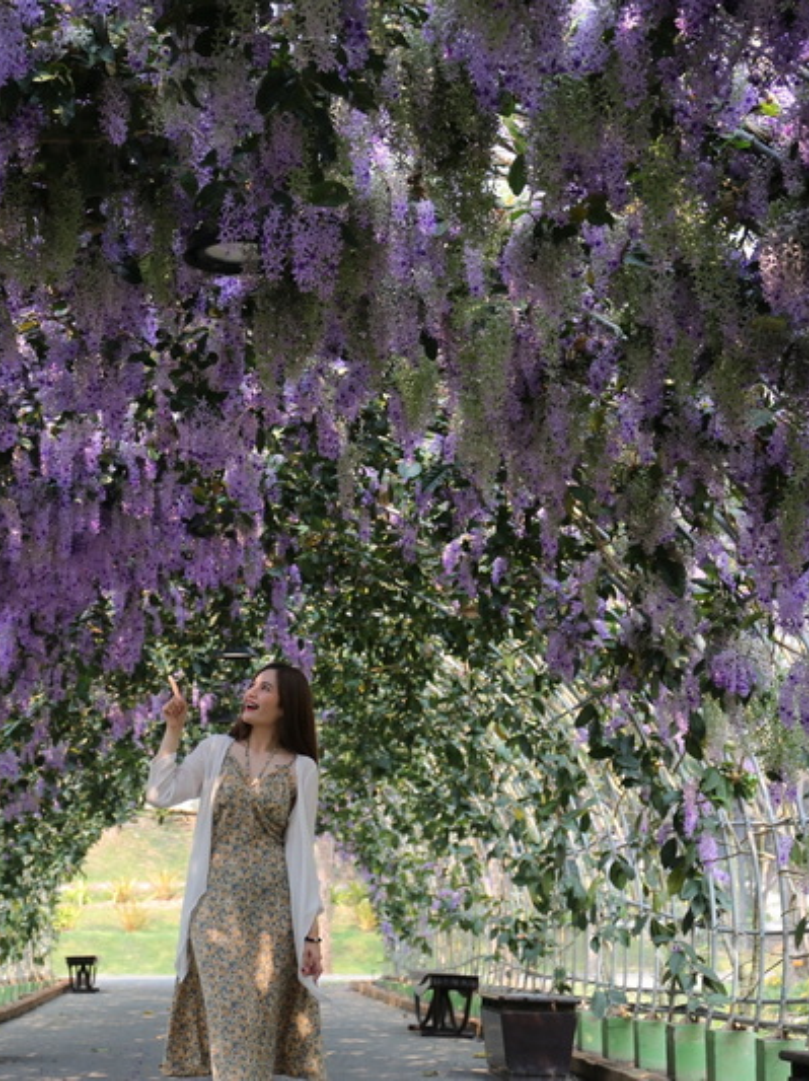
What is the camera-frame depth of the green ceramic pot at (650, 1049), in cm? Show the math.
Opposite edges: (649, 1018), (651, 1071)
Real size across the line of sight: about 26.5 cm
Apparent size = sqrt((651 - 649)^2 + (1071 - 1018)^2) = 53 px
Focal length: about 1560 px
Depth = focal length * real size / apparent size = 1560 * 26.5 / 53 = 780.0 cm
